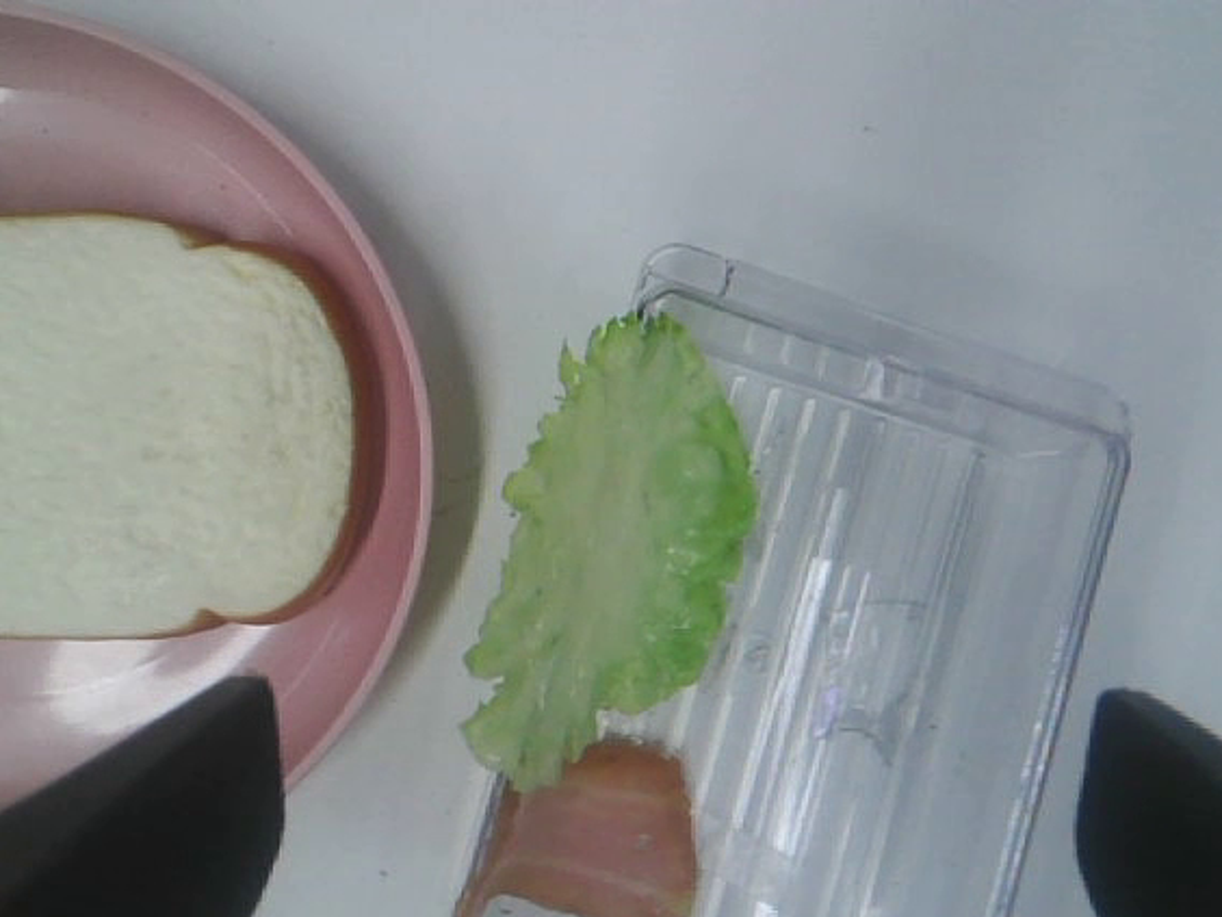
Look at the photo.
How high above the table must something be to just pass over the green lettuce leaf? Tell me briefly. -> It reaches 3.4 inches.
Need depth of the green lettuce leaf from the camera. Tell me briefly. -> It's 10.6 inches away.
